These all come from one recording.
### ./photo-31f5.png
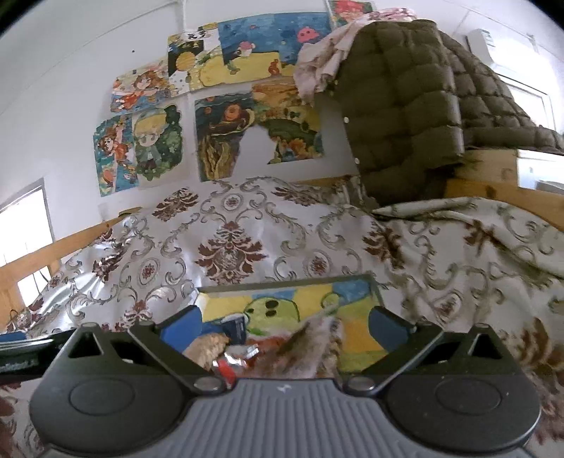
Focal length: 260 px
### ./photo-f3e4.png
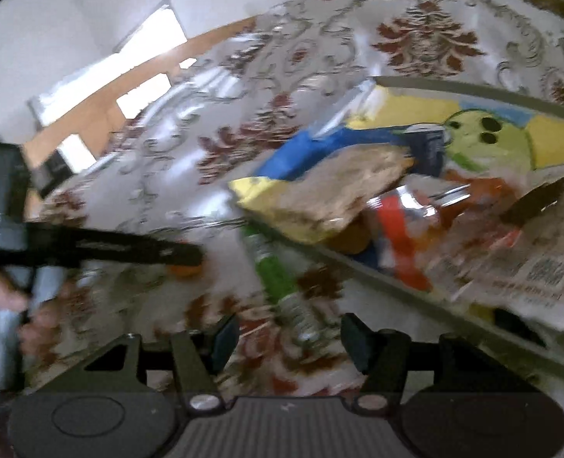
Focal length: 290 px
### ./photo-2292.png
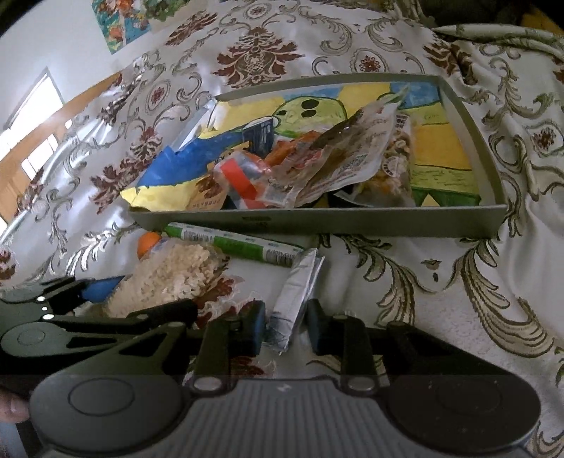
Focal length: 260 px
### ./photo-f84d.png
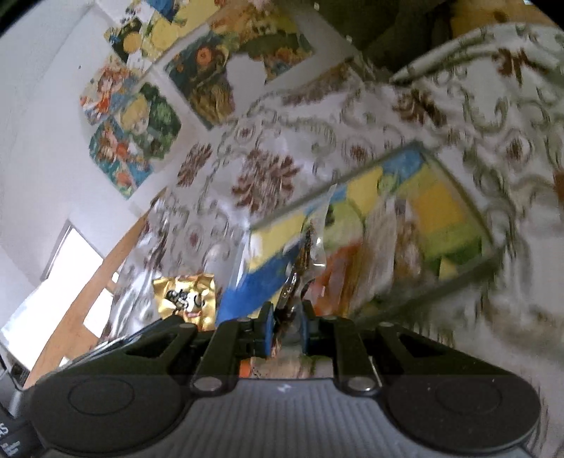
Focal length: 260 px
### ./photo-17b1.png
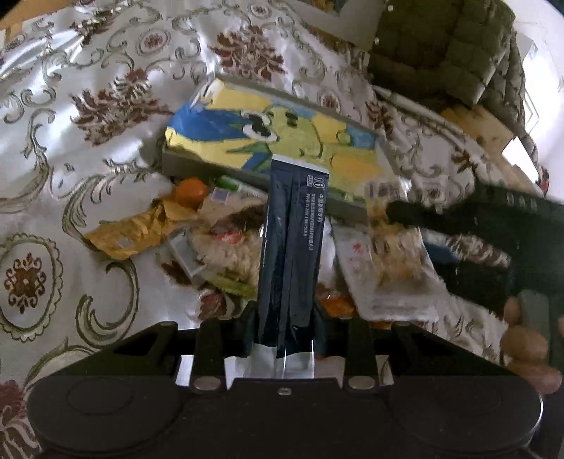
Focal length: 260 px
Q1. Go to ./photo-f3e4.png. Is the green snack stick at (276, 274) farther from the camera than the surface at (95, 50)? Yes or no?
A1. No.

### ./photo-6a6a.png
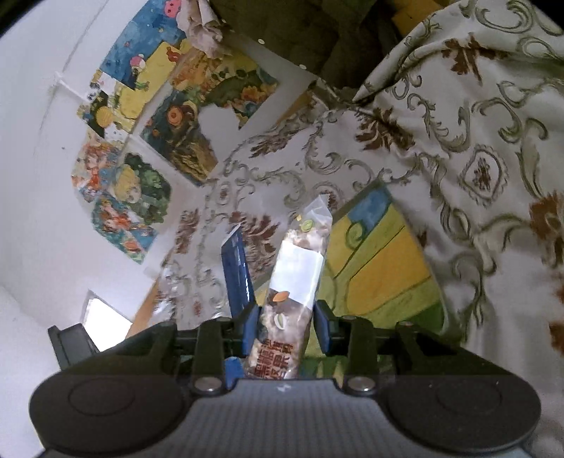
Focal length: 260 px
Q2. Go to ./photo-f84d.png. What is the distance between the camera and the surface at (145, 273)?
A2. 58.0 cm.

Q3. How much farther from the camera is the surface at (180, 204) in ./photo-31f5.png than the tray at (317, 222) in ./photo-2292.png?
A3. 55.9 cm.

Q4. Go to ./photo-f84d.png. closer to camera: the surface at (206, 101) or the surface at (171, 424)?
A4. The surface at (171, 424).

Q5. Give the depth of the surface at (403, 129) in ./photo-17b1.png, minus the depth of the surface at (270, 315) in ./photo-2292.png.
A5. 42.7 cm.

